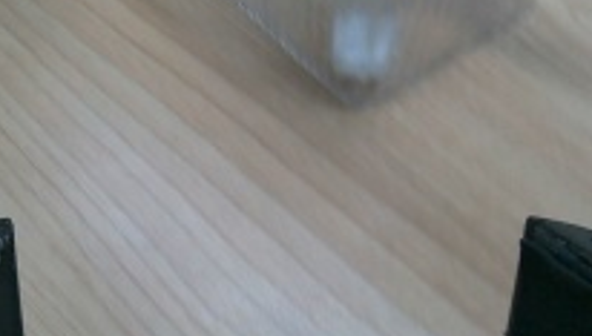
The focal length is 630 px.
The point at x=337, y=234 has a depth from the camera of 172 millimetres.
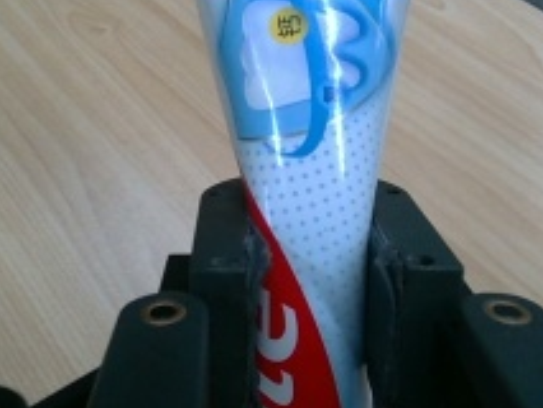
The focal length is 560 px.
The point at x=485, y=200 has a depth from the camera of 268 millimetres.
